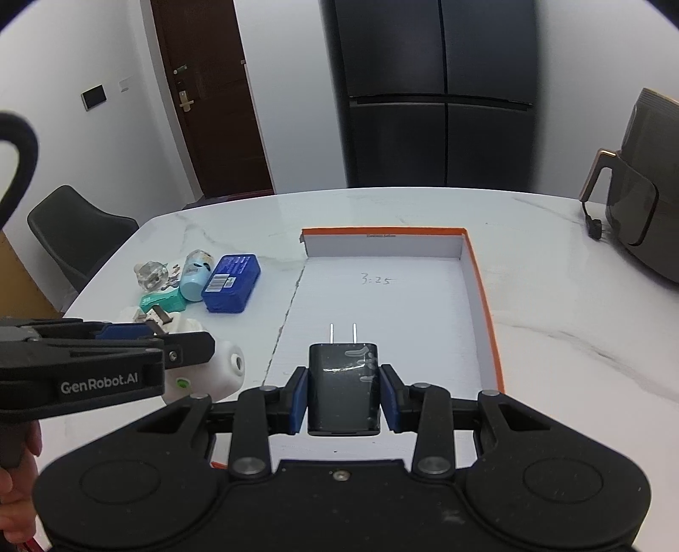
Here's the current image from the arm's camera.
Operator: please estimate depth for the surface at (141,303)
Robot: About 40.4 centimeters
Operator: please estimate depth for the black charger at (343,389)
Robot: About 12.9 centimeters
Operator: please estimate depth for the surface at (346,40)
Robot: About 93.7 centimeters
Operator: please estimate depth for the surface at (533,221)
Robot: About 48.2 centimeters
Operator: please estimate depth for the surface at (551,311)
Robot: About 33.6 centimeters
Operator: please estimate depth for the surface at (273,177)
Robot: About 138.7 centimeters
